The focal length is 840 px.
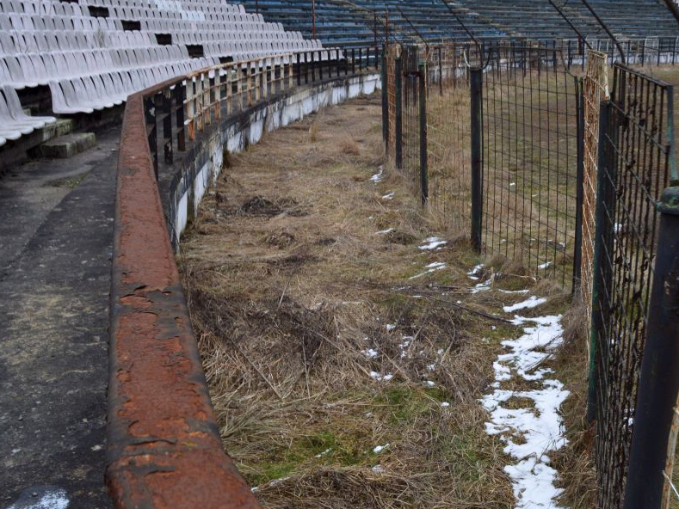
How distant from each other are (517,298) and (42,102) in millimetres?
5871

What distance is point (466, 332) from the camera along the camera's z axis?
5108 mm

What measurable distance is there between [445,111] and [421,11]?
24.5 meters

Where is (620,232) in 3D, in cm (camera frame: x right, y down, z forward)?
(103, -8, 301)

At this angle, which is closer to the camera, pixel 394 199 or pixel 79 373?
pixel 79 373

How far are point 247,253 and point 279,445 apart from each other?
124 inches

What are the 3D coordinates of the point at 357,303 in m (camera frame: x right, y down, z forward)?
(0.12, 0.32, 5.50)

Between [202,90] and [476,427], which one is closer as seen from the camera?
[476,427]

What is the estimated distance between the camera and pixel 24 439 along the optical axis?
2.53 meters

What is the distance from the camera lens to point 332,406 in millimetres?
4154

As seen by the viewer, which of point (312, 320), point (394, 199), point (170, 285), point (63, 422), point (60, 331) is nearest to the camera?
point (170, 285)

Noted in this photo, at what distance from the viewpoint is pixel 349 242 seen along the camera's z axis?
23.5 ft

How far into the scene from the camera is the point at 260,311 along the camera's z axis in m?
5.24

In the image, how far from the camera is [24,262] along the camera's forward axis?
4.23 metres

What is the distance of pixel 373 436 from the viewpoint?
12.7 feet

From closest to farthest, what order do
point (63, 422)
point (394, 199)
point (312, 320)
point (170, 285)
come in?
point (170, 285), point (63, 422), point (312, 320), point (394, 199)

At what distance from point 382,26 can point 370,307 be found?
27154 millimetres

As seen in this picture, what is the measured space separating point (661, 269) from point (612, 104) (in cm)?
190

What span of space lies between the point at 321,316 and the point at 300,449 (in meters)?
1.45

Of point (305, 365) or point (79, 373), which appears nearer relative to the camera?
point (79, 373)

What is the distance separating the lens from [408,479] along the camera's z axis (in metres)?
3.48

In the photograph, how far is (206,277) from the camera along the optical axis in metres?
6.01

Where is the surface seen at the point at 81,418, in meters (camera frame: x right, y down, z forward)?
(-0.80, 0.51, 2.66)
